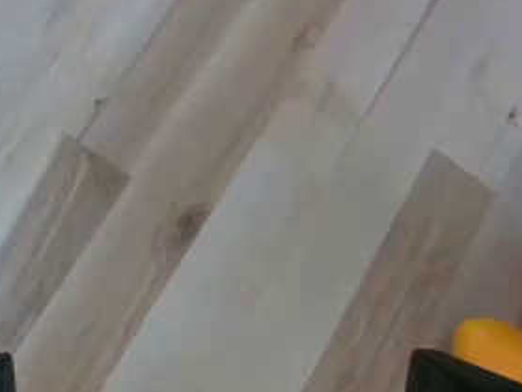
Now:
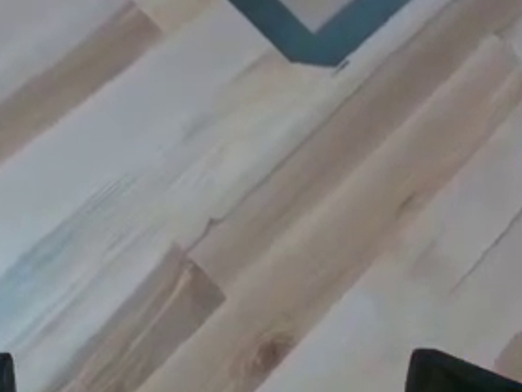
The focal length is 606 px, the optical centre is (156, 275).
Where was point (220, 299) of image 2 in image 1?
[125, 180]
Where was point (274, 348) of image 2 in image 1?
[190, 217]
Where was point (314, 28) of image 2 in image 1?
out of view
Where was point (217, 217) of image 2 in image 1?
[104, 95]
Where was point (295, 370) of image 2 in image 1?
[216, 234]
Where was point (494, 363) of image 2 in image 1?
[413, 184]
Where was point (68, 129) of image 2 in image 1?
out of view
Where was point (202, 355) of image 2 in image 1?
[118, 240]
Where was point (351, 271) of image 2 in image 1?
[254, 122]
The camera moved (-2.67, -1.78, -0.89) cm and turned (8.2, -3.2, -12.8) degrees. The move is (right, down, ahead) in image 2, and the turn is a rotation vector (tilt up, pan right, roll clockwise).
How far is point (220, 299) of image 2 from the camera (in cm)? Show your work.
Same point in image 1: (125, 180)
Lens distortion: small
Corrected for the turn = (125, 180) rotated by (-8.2, 3.2, 12.8) degrees = (171, 266)
Shift in x = 171 - 220 = -49 px
Pixels from centre = 171 - 156 = 15 px
Depth = (focal length * move right - pixels from centre * move ahead) / shift = (606 * (-2.67) - 15 * (-0.89)) / (-49) = (-1618.02 - (-13.35)) / (-49) = -1604.67 / (-49) = 32.7 cm
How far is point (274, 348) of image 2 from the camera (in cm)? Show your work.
Same point in image 1: (190, 217)
Lens distortion: small
Corrected for the turn = (190, 217) rotated by (-8.2, 3.2, 12.8) degrees = (226, 316)
Shift in x = 226 - 274 = -48 px
Pixels from centre = 226 - 156 = 70 px
Depth = (focal length * move right - pixels from centre * move ahead) / shift = (606 * (-2.67) - 70 * (-0.89)) / (-48) = (-1618.02 - (-62.3)) / (-48) = -1555.72 / (-48) = 32.4 cm
